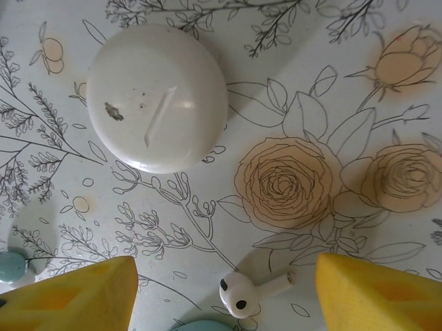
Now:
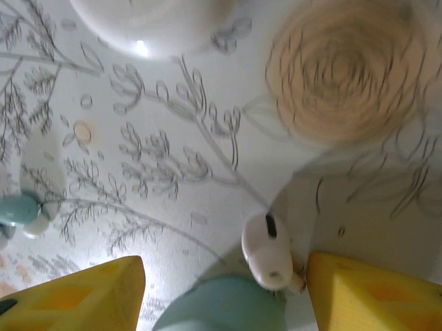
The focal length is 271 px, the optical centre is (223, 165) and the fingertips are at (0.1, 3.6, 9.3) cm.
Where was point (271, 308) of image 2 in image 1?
out of view
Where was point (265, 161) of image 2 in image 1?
[233, 236]
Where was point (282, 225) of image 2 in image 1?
[246, 277]
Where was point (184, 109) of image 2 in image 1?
[173, 197]
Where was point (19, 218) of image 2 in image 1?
[10, 276]
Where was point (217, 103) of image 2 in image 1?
[198, 195]
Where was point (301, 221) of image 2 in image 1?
[258, 277]
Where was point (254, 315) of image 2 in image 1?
out of view
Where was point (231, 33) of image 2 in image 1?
[211, 154]
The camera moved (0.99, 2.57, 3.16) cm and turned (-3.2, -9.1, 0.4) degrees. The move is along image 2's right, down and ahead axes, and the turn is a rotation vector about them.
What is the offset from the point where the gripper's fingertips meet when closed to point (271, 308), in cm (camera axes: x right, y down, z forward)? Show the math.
In image 1: out of view, so can't triangulate
Depth by eye ≈ 9.6 cm
Right of the camera = (x − centre x) × depth ÷ focal length = (271 − 223) × 9.6 ÷ 271 = 1.7 cm
Down from the camera = (y − centre y) × depth ÷ focal length = (308 − 165) × 9.6 ÷ 271 = 5.1 cm
From the fingertips = (right, down, depth) − fingertips = (1.7, 5.1, 9.6) − (0.1, 3.6, 9.3) = (1.6, 1.5, 0.3) cm
Between the fingers? maybe
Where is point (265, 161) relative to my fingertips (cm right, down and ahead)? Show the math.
In image 1: (233, 236)
Lens distortion: small
Without the rotation = (233, 236) rotated by (3.2, 9.1, -0.4) degrees = (277, 221)
Shift in y = 221 − 161 = 60 px
Pixels from centre = 221 − 165 = 56 px
Depth = (focal length × move down − pixels from centre × move ahead) ÷ shift = (271 × 2.57 − 56 × 3.16) ÷ 60 = (696.47 − 176.96) ÷ 60 = 519.51 ÷ 60 = 8.7 cm
Right of the camera = (x − centre x) × depth ÷ focal length = (265 − 223) × 8.7 ÷ 271 = 1.3 cm
Down from the camera = (y − centre y) × depth ÷ focal length = (161 − 165) × 8.7 ÷ 271 = -0.1 cm
From the fingertips = (right, down, depth) − fingertips = (1.3, -0.1, 8.7) − (0.1, 3.6, 9.3) = (1.2, -3.7, -0.6) cm
Between the fingers? no
